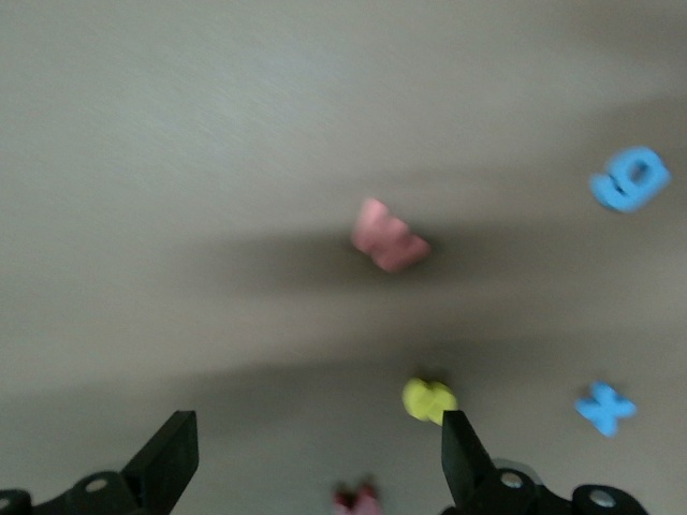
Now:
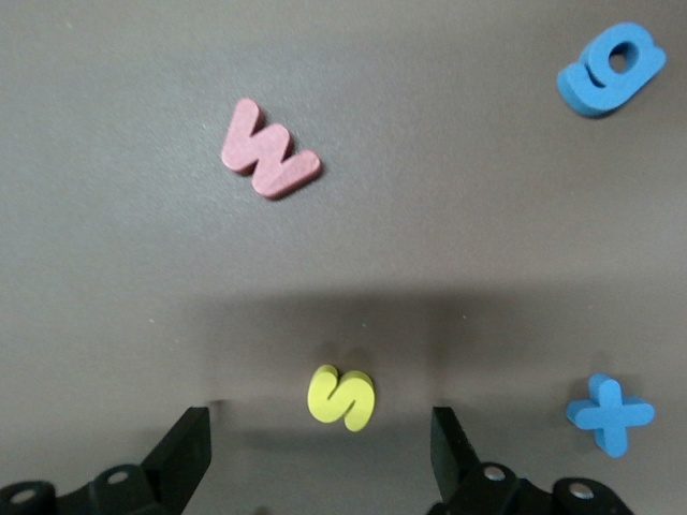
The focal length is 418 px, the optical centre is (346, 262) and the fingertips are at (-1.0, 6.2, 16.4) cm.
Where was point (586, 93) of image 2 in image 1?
[613, 199]
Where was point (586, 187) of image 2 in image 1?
[608, 261]
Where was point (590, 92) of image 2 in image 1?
[616, 199]
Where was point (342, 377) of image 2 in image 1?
[428, 386]
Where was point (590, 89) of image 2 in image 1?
[616, 196]
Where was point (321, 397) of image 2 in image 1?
[414, 400]
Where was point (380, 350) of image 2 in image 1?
[455, 369]
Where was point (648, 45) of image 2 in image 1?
[658, 166]
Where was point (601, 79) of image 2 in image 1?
[624, 190]
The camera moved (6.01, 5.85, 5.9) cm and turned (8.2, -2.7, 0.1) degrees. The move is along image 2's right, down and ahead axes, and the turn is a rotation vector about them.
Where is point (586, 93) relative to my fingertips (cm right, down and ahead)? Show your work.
Match in image 1: (613, 199)
Lens distortion: small
With the camera's turn undone = (613, 199) rotated by (-8.2, 2.7, -0.1) degrees = (638, 258)
Parallax in y = 258 - 93 = 165 px
Pixels from centre = 258 - 262 = -4 px
Depth = (focal length * move down - pixels from centre * move ahead) / parallax = (418 * 5.85 - (-4) * 5.9) / 165 = (2445.3 - (-23.6)) / 165 = 2468.9 / 165 = 15.0 cm
Right of the camera = (x - centre x) * depth / focal length = (586 - 346) * 15.0 / 418 = 8.6 cm
Down from the camera = (y - centre y) * depth / focal length = (93 - 262) * 15.0 / 418 = -6.1 cm
From the fingertips = (right, down, depth) - fingertips = (8.6, -6.1, 15.0) - (-1.0, 6.2, 16.4) = (9.6, -12.3, -1.4) cm
Is that point where the fingertips would close? no
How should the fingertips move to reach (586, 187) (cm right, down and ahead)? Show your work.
Match in image 1: (608, 261)
Lens distortion: small
With the camera's turn undone = (608, 261) rotated by (-8.2, 2.7, -0.1) degrees = (639, 322)
Parallax in y = 322 - 187 = 135 px
Pixels from centre = 322 - 262 = 60 px
Depth = (focal length * move down - pixels from centre * move ahead) / parallax = (418 * 5.85 - 60 * 5.9) / 135 = (2445.3 - 354) / 135 = 2091.3 / 135 = 15.5 cm
Right of the camera = (x - centre x) * depth / focal length = (586 - 346) * 15.5 / 418 = 8.9 cm
Down from the camera = (y - centre y) * depth / focal length = (187 - 262) * 15.5 / 418 = -2.8 cm
From the fingertips = (right, down, depth) - fingertips = (8.9, -2.8, 15.5) - (-1.0, 6.2, 16.4) = (9.9, -9.0, -0.9) cm
Is that point where the fingertips would close? no
